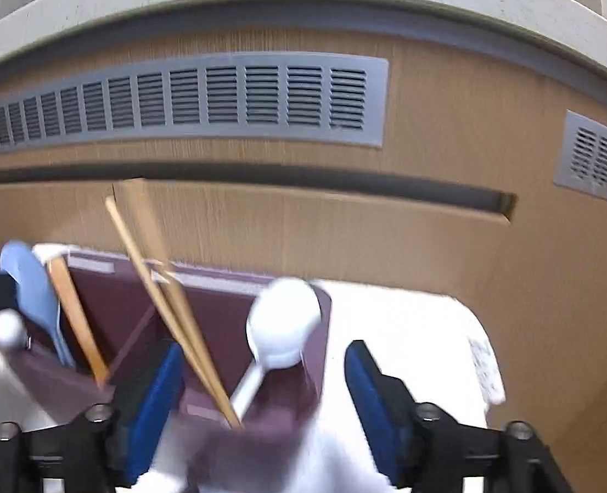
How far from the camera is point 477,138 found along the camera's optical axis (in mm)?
274

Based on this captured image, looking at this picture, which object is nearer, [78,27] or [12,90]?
[78,27]

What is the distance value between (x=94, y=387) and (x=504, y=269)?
0.388 meters

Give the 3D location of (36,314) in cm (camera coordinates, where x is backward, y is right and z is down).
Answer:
(-15.2, -15.8, 4.0)

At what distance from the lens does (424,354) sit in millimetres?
277

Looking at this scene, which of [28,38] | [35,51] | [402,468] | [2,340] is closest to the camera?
[402,468]

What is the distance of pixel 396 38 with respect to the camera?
241 mm

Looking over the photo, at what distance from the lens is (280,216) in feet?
1.115

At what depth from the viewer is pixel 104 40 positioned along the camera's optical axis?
0.835ft

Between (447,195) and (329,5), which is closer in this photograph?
(329,5)

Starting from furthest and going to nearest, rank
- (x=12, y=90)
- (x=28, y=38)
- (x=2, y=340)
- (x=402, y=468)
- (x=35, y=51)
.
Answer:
(x=12, y=90) > (x=35, y=51) > (x=28, y=38) > (x=2, y=340) > (x=402, y=468)

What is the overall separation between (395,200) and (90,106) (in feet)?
1.109

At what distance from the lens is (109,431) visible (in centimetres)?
6.3

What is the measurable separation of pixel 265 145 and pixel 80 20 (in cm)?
23.4

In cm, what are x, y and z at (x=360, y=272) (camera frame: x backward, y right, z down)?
(-36.0, 6.2, 2.8)

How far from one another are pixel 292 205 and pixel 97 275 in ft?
0.658

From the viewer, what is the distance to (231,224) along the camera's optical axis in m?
0.351

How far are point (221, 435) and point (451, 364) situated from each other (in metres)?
0.226

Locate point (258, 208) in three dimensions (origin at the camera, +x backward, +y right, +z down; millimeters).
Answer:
(-339, -45, -38)

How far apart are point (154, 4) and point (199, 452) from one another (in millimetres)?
331

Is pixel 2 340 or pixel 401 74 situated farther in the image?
pixel 401 74

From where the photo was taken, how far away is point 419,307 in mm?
332

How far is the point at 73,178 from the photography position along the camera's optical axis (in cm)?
35.2
